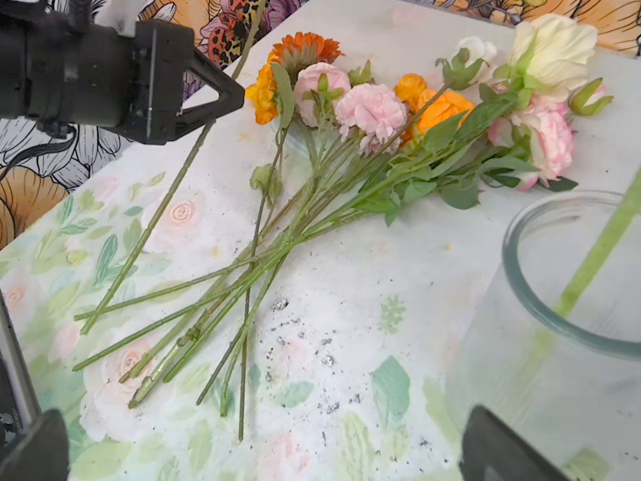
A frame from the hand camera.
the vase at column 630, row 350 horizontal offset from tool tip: 13 centimeters right.
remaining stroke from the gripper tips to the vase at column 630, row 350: 4 centimeters.
